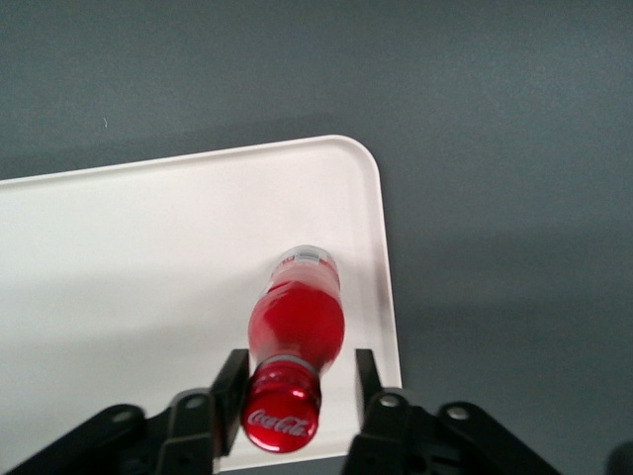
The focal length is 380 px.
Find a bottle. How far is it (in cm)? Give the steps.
Pixel: (298, 322)
Edge pixels: (248, 335), (332, 361)
Size in the image = sqrt((332 - 248)^2 + (361 - 335)^2) = 88 px
Physical size ≈ 4.0 cm
Distance from the camera = focal length * physical size / size in the image = 380 * 4.0 / 88 = 17.3 cm
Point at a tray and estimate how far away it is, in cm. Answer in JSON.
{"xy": [136, 264], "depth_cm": 29.0}
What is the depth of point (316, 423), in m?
0.12
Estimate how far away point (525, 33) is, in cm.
27.6
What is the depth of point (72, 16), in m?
0.26
